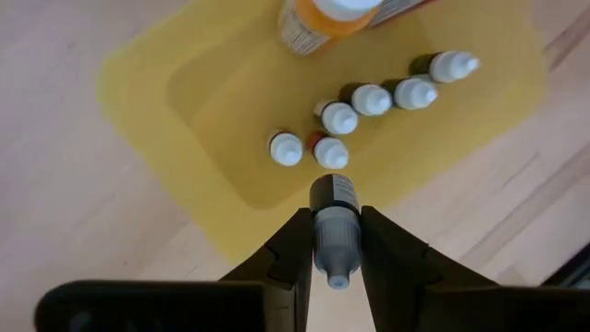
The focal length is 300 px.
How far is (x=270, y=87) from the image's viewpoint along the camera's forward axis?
0.207 metres

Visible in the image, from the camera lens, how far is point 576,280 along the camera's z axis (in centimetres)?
28.3

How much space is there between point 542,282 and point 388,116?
267 mm

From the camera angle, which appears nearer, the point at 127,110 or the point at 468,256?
the point at 127,110

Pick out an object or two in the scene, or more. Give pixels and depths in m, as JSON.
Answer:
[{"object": "orange bottle", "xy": [322, 18], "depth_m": 0.125}, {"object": "yellow tray", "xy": [175, 101], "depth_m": 0.195}, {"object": "small dark food coloring bottle", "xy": [334, 221], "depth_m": 0.090}]

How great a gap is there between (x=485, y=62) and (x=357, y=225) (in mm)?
226

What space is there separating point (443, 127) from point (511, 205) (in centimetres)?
11.7

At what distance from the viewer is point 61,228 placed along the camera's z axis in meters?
0.199

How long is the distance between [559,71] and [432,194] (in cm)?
15.5

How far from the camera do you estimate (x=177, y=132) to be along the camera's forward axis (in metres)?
0.200

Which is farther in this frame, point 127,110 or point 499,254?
point 499,254

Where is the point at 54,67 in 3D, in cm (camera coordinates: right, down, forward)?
(-14.2, -5.8, 17.7)

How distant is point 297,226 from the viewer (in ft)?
0.283

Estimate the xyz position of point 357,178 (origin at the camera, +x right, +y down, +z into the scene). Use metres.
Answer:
(0.050, 0.010, 0.238)

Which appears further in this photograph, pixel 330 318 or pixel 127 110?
pixel 330 318

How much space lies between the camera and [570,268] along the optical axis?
0.282m

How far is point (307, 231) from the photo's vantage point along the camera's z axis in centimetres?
8.3

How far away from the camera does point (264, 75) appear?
204 mm
